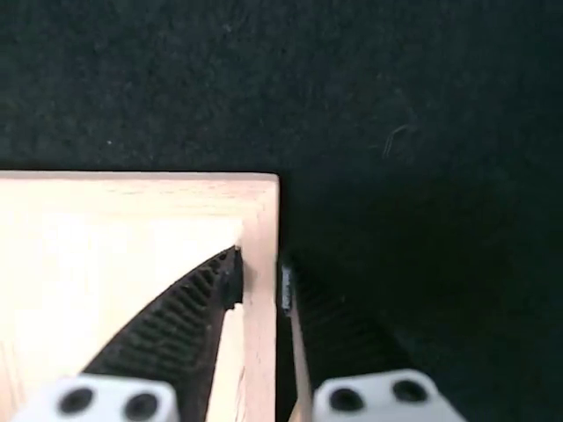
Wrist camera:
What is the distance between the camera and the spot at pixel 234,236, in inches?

5.3 inches

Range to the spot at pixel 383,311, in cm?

14.6 centimetres

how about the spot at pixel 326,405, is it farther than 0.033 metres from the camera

Yes

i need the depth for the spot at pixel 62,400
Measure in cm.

7.4 centimetres

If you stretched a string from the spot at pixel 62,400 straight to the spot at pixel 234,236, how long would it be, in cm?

7.0 centimetres

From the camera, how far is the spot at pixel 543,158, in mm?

127 millimetres

